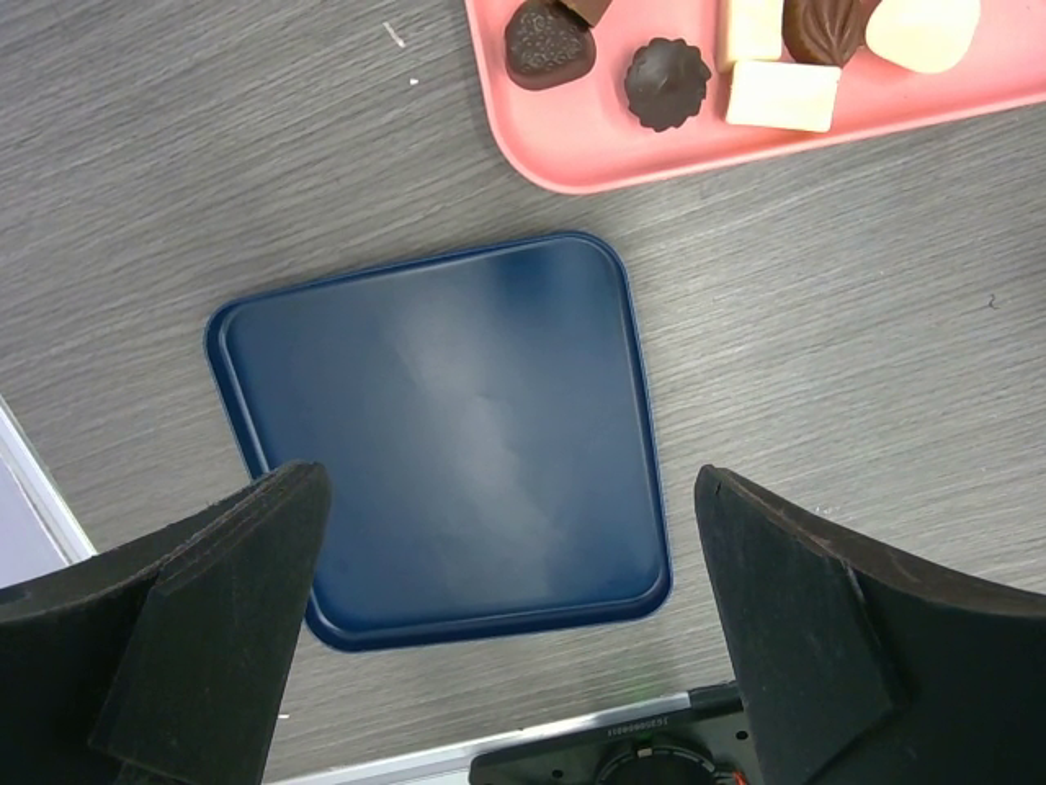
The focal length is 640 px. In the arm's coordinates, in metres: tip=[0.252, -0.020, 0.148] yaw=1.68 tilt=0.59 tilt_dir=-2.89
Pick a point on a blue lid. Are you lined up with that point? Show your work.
Blue lid: at (463, 388)
Where the gripper would land: (541, 348)
Gap right in the image ~ -0.034 m
Gap up in the image ~ -0.018 m
Image right, in the arm's axes = (cos(yaw), sin(yaw)) = (cos(1.68), sin(1.68)) = (-0.109, 0.994)
Image up, in the arm's axes = (-sin(yaw), cos(yaw)) = (-0.994, -0.109)
Move = gap right * image right + gap up * image up = -0.034 * (-0.109, 0.994) + (-0.018) * (-0.994, -0.109) = (0.022, -0.032) m
Goal = tip + move = (0.252, -0.020) + (0.022, -0.032) = (0.274, -0.052) m
Distance to move = sqrt(0.022**2 + (-0.032)**2) = 0.039 m
Lined up (within 0.02 m)? 0.039 >= 0.02, so no
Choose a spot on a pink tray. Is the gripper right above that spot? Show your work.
Pink tray: at (572, 138)
Where the gripper would land: (541, 348)
Gap right in the image ~ 0.012 m
Gap up in the image ~ 0.085 m
Image right, in the arm's axes = (cos(yaw), sin(yaw)) = (cos(1.68), sin(1.68)) = (-0.109, 0.994)
Image up, in the arm's axes = (-sin(yaw), cos(yaw)) = (-0.994, -0.109)
Move = gap right * image right + gap up * image up = 0.012 * (-0.109, 0.994) + 0.085 * (-0.994, -0.109) = (-0.086, 0.003) m
Goal = tip + move = (0.252, -0.020) + (-0.086, 0.003) = (0.166, -0.017) m
Distance to move = sqrt((-0.086)**2 + 0.003**2) = 0.086 m
Lined up (within 0.02 m)? 0.086 >= 0.02, so no
